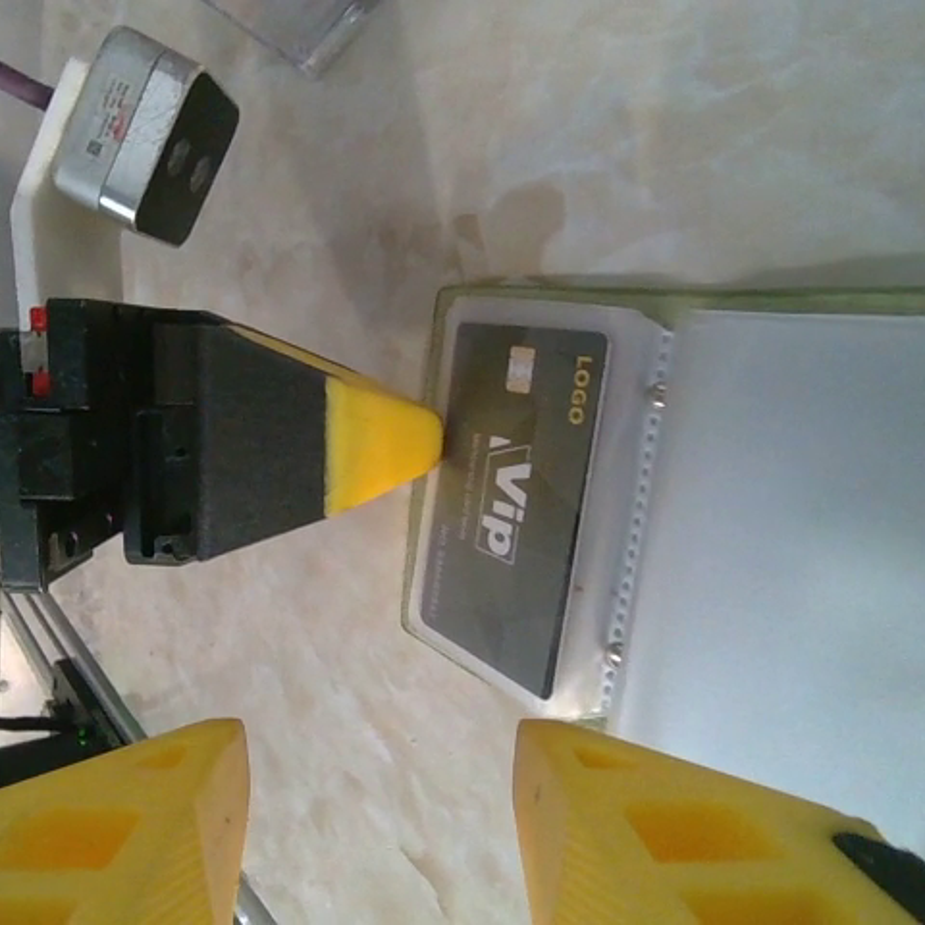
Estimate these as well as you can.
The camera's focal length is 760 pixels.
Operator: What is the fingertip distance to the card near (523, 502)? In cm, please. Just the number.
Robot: 10.1
